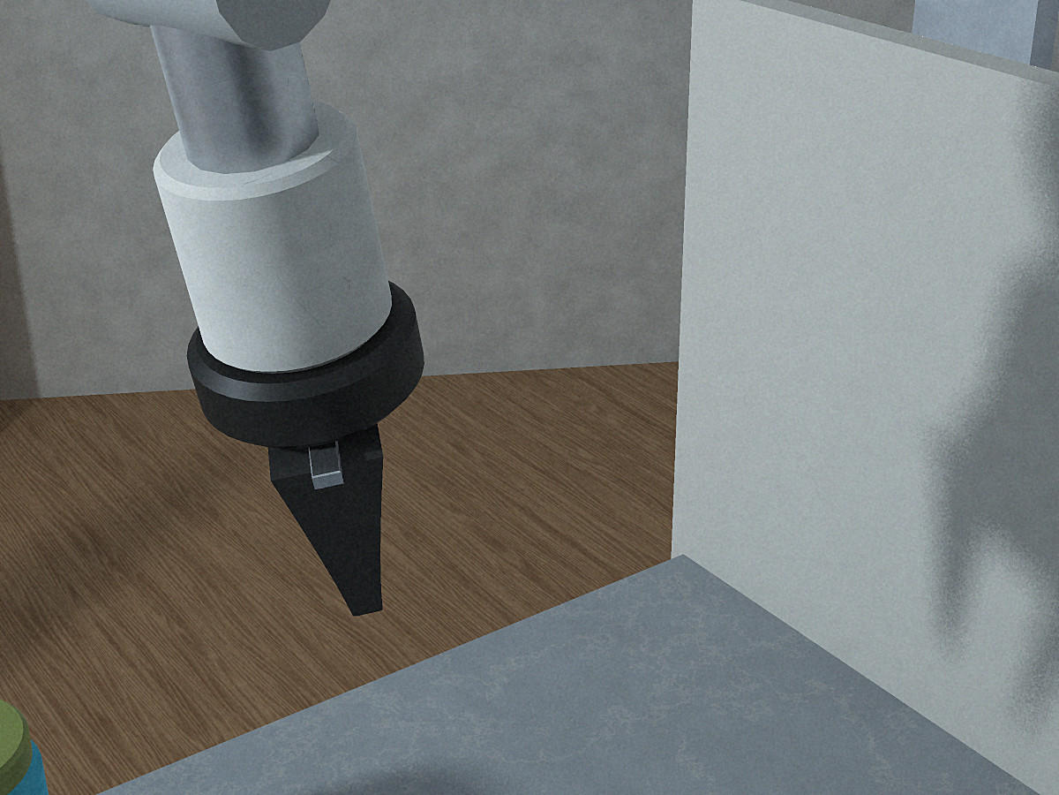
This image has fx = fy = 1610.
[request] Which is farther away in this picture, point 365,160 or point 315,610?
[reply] point 365,160
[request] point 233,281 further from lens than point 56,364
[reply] No.
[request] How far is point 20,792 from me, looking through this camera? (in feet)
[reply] 2.2
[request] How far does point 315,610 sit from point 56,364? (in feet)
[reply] 2.9
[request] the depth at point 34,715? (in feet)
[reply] 6.8
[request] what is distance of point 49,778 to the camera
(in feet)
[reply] 6.5
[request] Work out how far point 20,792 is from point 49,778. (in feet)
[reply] 4.5
